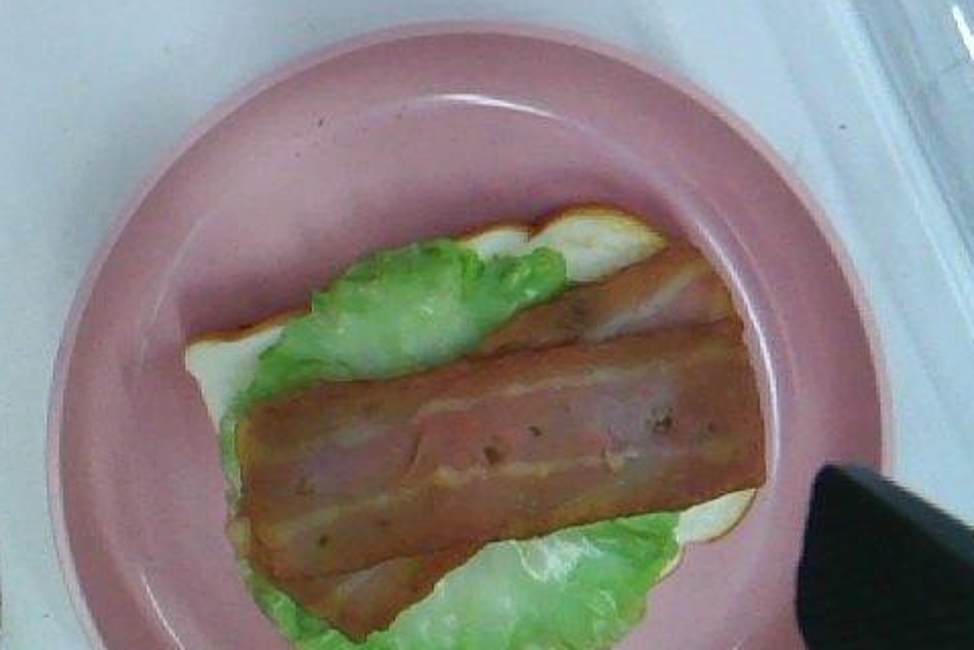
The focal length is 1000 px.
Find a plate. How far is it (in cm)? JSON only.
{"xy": [426, 131], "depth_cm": 26.8}
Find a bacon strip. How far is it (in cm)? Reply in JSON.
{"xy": [512, 445], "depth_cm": 24.1}
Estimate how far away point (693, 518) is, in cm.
25.6
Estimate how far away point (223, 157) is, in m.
0.25
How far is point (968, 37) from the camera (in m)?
0.29
